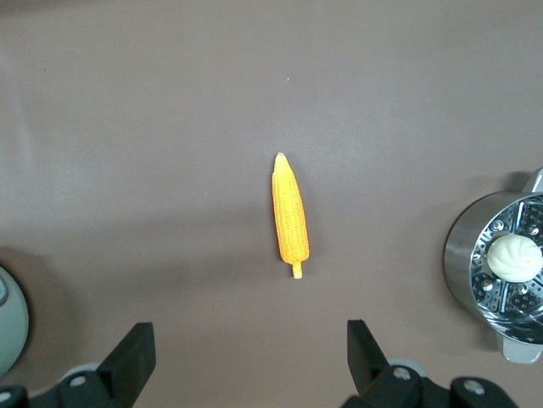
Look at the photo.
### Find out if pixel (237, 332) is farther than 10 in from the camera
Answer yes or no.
Yes.

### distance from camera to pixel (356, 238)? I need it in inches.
22.3 in.

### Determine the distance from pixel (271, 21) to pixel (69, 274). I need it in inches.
21.9 in.

